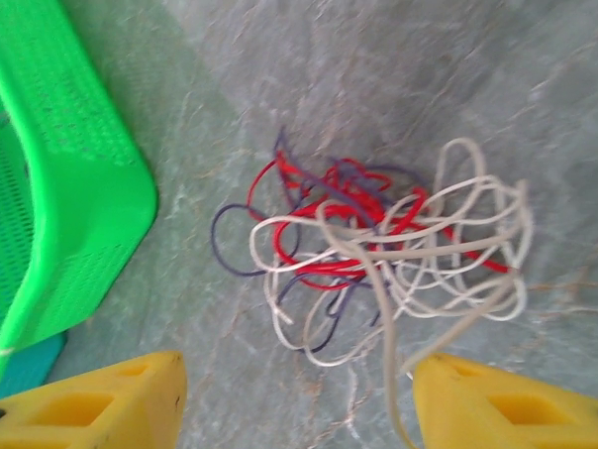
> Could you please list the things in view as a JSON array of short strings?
["green plastic basket", "white wires", "red wires", "purple wires", "yellow gripper fingers", "teal object", "grey marbled surface"]
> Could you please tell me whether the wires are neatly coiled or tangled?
The wires are tangled together in a loose heap.
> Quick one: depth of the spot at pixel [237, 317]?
Seen from the camera, the spot at pixel [237, 317] lies at a depth of 26 centimeters.
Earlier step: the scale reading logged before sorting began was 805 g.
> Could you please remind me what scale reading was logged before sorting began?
It was 805 g.
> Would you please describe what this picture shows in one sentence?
A tangle of white, red and purple wires lies on a grey marbled surface beside a bright green plastic basket, with two yellow gripper fingers at the bottom edge.
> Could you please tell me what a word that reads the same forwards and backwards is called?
It is called a palindrome.
